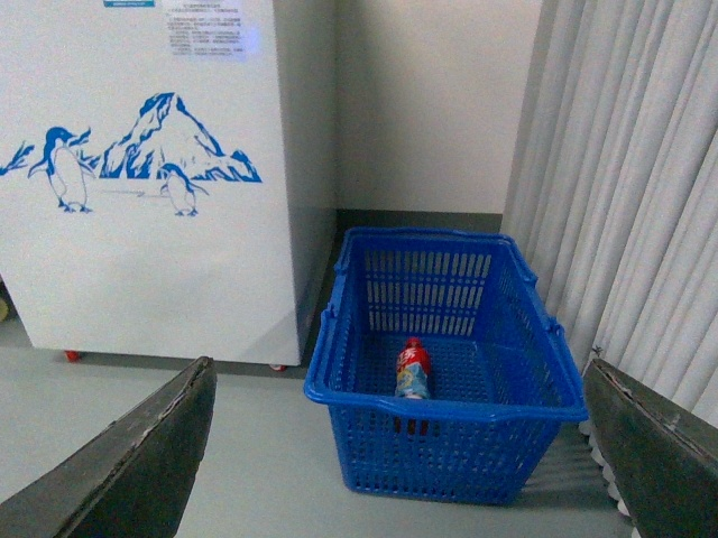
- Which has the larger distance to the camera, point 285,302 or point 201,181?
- point 285,302
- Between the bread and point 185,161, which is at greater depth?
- I can't see the bread here.
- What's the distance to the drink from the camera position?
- 797 millimetres
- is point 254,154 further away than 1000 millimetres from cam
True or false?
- false
